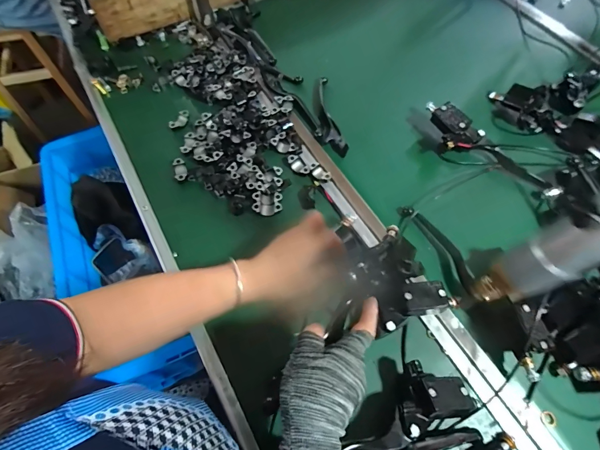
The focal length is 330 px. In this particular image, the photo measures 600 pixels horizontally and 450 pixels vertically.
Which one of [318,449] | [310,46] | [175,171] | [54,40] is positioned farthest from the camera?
[54,40]

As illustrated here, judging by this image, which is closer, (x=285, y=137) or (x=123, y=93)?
(x=285, y=137)

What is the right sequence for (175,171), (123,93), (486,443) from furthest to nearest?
1. (123,93)
2. (175,171)
3. (486,443)

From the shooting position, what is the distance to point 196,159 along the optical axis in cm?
54.6

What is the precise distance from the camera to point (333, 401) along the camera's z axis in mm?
275

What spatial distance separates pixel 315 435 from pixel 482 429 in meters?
0.24

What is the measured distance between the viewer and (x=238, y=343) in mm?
415

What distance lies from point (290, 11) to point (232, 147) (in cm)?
42.2

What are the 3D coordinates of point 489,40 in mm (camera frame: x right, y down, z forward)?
(402, -393, 702)

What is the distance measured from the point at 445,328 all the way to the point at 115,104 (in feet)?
2.24

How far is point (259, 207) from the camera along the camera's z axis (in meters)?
0.51

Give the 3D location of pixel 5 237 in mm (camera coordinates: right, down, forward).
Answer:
(-716, 31, 806)

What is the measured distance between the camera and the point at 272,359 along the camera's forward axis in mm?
409

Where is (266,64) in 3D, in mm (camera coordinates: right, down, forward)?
(-66, -316, 650)

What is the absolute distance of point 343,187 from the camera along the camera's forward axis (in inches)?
20.39

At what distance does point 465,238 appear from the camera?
1.621 ft

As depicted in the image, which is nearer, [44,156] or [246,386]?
[246,386]

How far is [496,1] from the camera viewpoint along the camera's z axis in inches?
30.39

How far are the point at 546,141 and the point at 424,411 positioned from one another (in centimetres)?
50.7

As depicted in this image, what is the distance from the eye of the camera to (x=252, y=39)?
26.67 inches

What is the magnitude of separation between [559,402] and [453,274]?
183 mm

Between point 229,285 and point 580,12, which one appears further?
point 580,12

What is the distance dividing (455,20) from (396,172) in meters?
0.45
